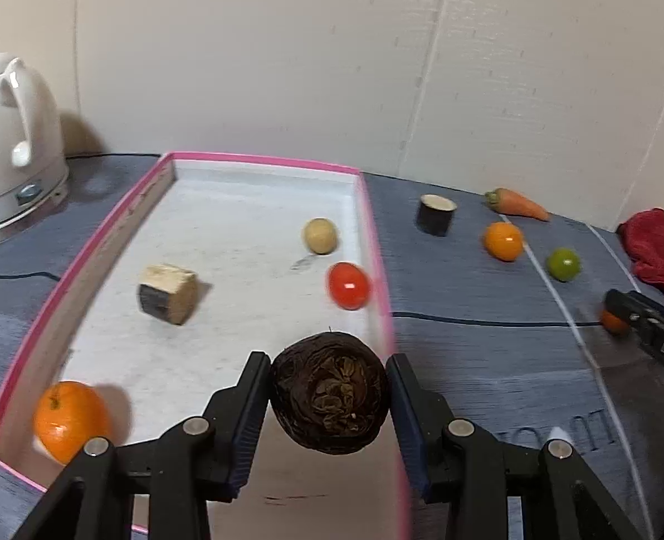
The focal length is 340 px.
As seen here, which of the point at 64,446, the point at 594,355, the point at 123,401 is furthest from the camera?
the point at 594,355

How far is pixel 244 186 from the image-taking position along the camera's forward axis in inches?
12.28

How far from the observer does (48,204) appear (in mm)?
242

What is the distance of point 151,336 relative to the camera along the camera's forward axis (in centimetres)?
17.6

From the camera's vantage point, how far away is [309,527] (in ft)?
0.380

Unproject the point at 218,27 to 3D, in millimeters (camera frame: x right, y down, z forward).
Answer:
(-110, -238, 260)

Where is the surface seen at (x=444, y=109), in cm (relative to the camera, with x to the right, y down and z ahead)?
(12.2, -17.3, 32.7)

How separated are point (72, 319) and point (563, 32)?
523 millimetres

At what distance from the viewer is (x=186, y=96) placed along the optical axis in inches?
12.04

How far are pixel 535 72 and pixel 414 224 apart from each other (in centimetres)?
23.8

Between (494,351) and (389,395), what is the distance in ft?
0.457

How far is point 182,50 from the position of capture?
271 millimetres

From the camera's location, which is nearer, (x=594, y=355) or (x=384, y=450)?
(x=384, y=450)

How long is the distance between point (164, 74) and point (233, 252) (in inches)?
8.86

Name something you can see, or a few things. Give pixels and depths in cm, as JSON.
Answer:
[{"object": "small tan fruit", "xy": [320, 235], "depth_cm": 24.2}, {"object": "pink-rimmed tray", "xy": [107, 239], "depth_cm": 20.3}, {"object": "tan cut chunk", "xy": [167, 293], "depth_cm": 16.6}, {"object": "red tomato", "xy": [348, 285], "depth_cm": 20.5}, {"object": "dark brown wrinkled round fruit", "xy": [330, 393], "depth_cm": 10.0}]

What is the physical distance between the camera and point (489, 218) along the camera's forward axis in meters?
0.354

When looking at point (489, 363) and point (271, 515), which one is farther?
point (489, 363)

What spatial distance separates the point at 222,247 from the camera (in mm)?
243
